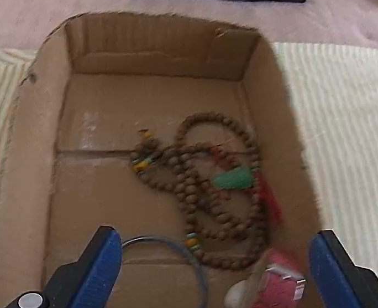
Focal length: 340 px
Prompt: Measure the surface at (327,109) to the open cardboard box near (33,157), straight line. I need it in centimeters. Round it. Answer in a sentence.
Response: The straight-line distance between the surface at (327,109) and the open cardboard box near (33,157) is 25cm.

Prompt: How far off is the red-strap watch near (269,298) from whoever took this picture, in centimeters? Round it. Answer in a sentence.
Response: In camera coordinates, the red-strap watch near (269,298) has a depth of 15cm.

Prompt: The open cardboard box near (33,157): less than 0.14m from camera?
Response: no

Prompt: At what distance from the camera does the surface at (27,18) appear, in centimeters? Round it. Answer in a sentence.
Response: Along the camera's viewing axis, the surface at (27,18) is 33cm out.

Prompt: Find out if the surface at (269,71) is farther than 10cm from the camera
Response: yes

